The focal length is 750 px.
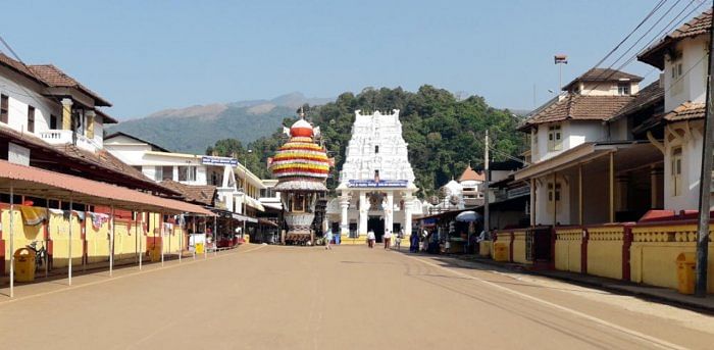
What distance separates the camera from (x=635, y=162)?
28.6 m

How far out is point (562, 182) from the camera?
122ft

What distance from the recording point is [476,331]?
33.3ft

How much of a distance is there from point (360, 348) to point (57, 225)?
1984 centimetres

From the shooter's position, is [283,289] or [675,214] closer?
[283,289]

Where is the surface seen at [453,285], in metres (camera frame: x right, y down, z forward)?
(2.47, 2.82, 19.12)

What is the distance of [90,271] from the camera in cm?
2322

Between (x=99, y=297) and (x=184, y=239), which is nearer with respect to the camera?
(x=99, y=297)

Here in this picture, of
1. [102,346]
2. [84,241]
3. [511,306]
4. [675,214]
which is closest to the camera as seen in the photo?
[102,346]

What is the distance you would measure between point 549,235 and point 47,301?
19944 mm

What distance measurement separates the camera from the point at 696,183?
21.7 m

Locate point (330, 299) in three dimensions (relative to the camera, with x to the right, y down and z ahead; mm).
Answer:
(-501, 2396, 14383)

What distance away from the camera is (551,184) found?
3819 cm

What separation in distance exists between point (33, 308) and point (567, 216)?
29.0 m

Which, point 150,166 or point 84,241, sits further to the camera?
point 150,166

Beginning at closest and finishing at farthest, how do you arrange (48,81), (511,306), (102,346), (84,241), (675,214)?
(102,346) → (511,306) → (675,214) → (84,241) → (48,81)

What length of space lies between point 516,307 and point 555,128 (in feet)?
83.8

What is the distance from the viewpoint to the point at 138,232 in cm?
3650

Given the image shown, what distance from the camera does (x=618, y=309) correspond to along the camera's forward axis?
13.7 m

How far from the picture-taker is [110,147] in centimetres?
6312

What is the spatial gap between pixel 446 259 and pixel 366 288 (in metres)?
21.4

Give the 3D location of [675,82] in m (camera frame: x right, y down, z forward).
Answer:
(10.12, -2.95, 23.72)

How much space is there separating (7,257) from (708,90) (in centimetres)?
1859
